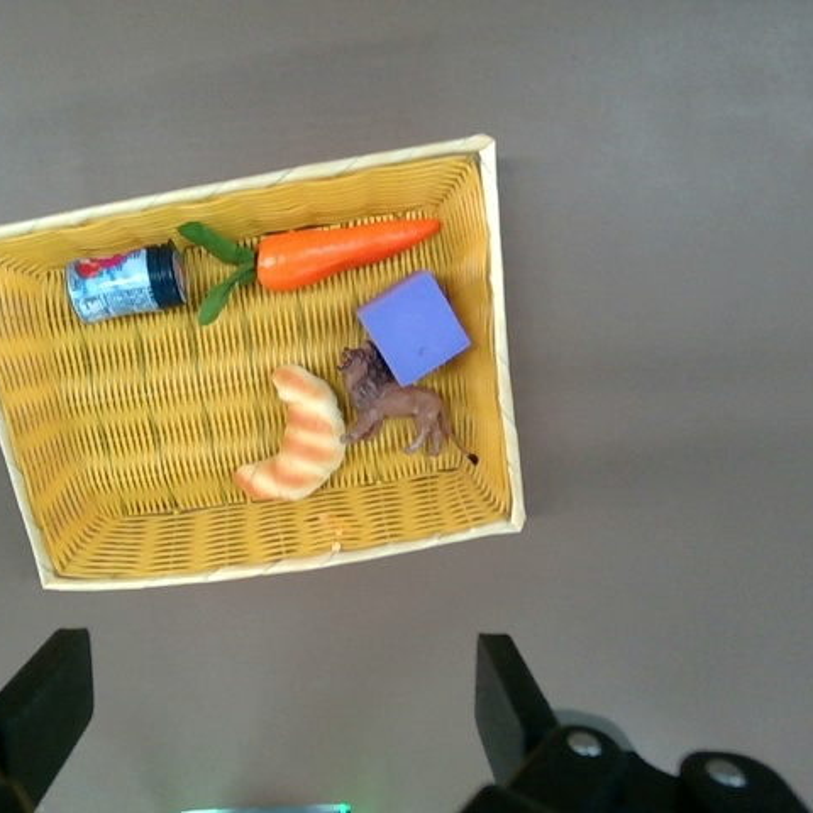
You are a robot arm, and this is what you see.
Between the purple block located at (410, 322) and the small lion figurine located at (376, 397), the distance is 2.8 inches.
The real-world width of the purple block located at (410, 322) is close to 2.3 inches.
